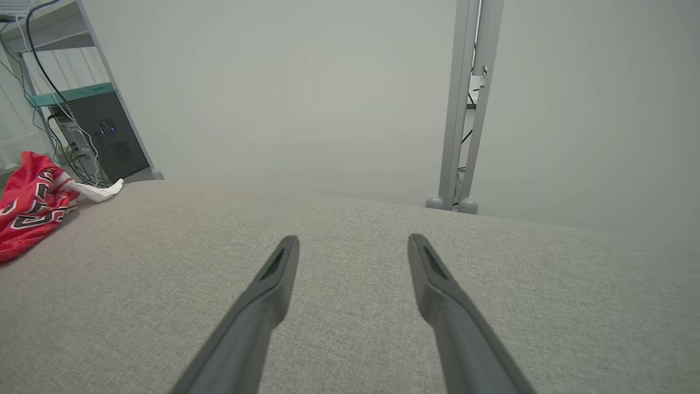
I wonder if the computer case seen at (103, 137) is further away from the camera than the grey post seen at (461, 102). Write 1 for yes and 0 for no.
1

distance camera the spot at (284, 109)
around 65.0 cm

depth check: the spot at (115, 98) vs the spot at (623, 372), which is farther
the spot at (115, 98)

